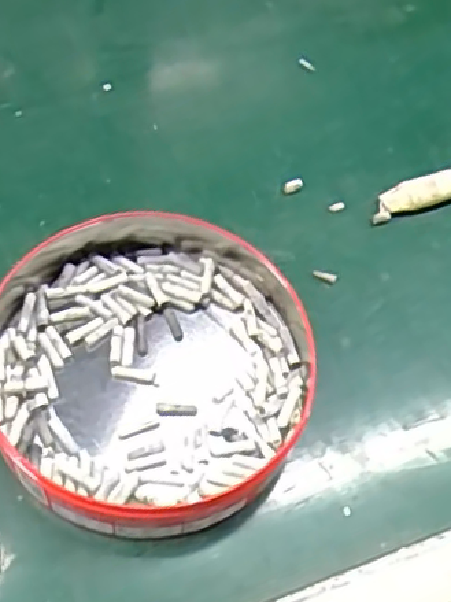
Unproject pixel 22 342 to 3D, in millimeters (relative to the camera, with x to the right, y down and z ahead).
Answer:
(-169, 34, 638)

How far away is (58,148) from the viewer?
77.1 centimetres

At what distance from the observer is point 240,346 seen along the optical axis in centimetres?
64.4

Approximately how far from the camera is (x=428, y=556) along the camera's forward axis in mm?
566

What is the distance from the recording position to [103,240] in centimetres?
69.0

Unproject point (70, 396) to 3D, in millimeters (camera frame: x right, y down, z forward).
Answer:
(-125, 77, 622)

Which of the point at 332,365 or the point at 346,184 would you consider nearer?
the point at 332,365

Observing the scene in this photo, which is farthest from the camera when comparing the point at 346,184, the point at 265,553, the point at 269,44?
the point at 269,44

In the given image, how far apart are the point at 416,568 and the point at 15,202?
468mm

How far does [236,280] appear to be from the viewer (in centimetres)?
67.6

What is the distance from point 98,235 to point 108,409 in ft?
0.531

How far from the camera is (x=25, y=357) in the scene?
2.082ft

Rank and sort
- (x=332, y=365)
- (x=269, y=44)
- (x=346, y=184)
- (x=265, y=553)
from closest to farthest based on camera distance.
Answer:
(x=265, y=553), (x=332, y=365), (x=346, y=184), (x=269, y=44)

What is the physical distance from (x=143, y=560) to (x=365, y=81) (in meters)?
0.519

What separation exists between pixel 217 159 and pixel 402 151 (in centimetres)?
17.9

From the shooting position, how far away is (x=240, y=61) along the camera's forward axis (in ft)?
2.685

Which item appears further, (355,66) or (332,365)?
(355,66)

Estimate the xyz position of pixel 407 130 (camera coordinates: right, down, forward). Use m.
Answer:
(0.178, -0.167, 0.770)

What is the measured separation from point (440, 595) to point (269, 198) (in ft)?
1.201

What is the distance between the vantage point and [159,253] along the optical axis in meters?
0.689

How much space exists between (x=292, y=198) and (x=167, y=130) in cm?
14.6

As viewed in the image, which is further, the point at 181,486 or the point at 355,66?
the point at 355,66

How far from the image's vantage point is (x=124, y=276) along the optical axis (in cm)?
67.1
